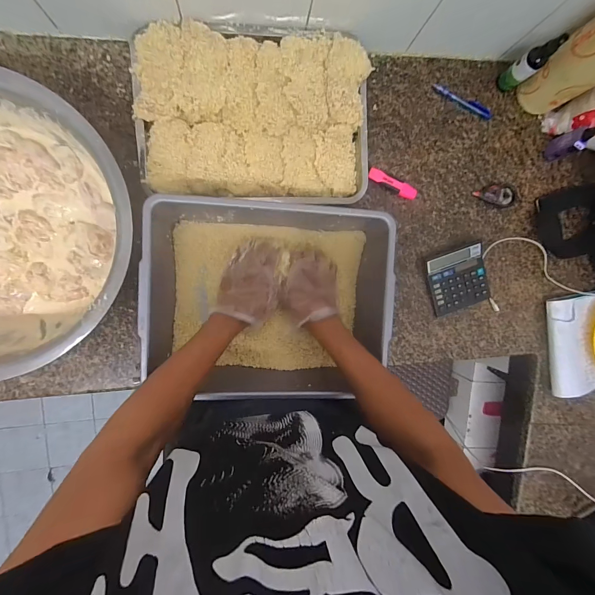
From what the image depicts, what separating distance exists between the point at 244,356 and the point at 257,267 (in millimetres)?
171

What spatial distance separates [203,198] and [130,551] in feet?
1.362

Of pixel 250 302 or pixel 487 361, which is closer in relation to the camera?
pixel 250 302

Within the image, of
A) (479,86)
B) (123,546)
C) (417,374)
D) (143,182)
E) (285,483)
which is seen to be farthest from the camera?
(417,374)

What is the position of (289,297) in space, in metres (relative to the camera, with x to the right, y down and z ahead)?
(-0.014, 0.000, 0.544)

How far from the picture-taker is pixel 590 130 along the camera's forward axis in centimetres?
59.6

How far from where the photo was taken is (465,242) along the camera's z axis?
649 mm

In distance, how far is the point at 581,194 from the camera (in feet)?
2.104

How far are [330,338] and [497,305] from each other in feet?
1.379

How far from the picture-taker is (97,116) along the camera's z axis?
1.777ft

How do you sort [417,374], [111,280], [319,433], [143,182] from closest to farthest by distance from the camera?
[319,433], [111,280], [143,182], [417,374]

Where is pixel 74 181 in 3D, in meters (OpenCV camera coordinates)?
(-0.363, -0.189, 0.508)

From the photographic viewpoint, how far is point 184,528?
237 mm

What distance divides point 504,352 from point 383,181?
465 mm

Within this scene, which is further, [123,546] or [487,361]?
[487,361]

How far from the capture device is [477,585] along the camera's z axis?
0.672 ft

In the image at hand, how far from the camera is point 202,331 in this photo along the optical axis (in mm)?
471

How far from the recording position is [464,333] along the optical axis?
670 millimetres

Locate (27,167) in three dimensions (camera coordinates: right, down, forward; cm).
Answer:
(-42.4, -20.4, 48.9)

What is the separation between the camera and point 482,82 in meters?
0.625

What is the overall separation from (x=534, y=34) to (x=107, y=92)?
0.755 metres

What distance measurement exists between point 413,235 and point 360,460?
45.8cm

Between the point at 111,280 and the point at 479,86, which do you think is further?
the point at 479,86
